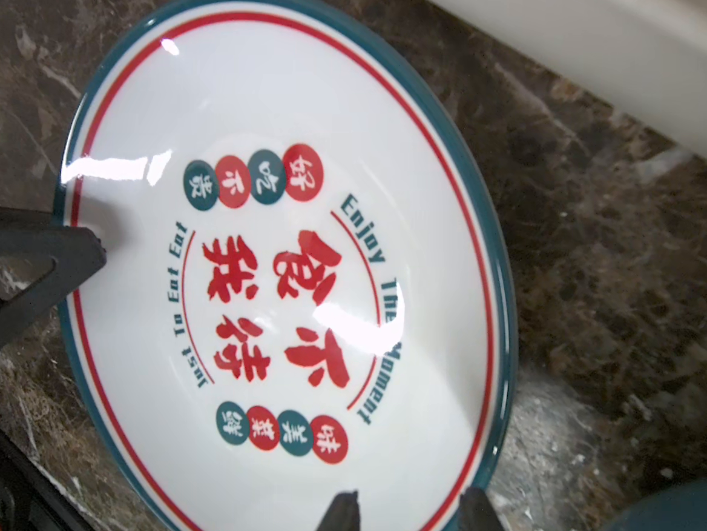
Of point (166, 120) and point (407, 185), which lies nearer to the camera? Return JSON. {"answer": "point (407, 185)"}
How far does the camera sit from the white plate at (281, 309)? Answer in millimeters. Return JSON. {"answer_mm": 162}
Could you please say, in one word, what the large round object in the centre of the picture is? Plate
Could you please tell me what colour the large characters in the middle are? The large characters in the middle are red.
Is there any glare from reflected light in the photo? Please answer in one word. Yes
